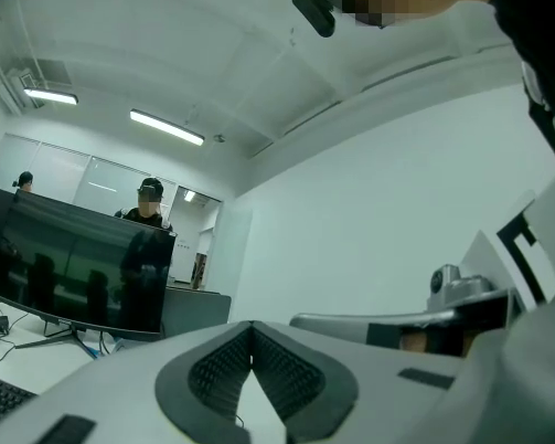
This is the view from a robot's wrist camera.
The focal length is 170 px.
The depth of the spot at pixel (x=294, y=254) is 1.66m.
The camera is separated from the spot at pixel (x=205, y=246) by 3.06m.
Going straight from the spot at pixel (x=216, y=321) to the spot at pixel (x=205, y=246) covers 2.69m.
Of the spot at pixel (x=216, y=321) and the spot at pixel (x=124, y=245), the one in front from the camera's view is the spot at pixel (x=124, y=245).
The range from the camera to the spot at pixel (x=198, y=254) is 3.08m.
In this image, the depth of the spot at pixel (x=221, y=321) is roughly 0.63m.
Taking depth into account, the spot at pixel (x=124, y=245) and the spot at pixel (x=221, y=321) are 0.51m apart.
